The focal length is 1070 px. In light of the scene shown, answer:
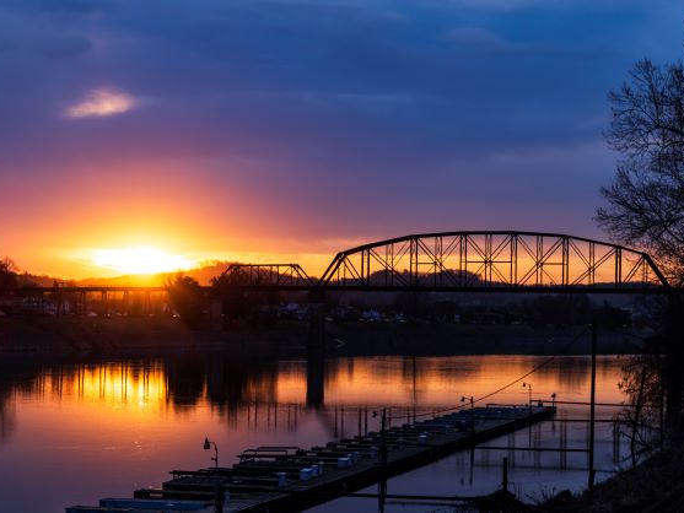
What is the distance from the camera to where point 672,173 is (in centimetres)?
3633

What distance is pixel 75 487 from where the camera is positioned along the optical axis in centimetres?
3628

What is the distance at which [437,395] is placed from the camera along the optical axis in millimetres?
77329

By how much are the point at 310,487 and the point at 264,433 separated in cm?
2051

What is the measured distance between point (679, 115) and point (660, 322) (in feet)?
38.3

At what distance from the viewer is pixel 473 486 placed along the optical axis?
37.1m

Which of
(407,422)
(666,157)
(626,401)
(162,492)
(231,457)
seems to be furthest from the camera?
(626,401)

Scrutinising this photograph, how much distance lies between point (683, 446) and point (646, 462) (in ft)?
4.90

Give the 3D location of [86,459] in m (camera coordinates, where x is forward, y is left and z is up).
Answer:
(42.82, 10.17, -8.09)

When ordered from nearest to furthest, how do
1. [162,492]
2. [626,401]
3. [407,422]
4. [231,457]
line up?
[162,492] < [231,457] < [407,422] < [626,401]

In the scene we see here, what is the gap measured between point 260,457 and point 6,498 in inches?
364

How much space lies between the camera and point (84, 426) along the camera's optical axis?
55.7 metres

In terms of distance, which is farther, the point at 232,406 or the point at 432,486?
the point at 232,406

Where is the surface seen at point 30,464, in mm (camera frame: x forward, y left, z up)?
(41834, 12127, -8093)

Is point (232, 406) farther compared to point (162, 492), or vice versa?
point (232, 406)

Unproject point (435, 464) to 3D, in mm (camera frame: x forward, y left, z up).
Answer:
(41695, -3626, -8087)

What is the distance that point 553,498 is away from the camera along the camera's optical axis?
87.2 feet

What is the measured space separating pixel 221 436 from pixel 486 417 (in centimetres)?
1457

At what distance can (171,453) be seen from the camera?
146 ft

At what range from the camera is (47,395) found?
72450mm

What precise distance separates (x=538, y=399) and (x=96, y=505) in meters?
47.6

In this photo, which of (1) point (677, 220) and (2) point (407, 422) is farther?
(2) point (407, 422)

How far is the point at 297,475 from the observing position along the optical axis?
34042 millimetres
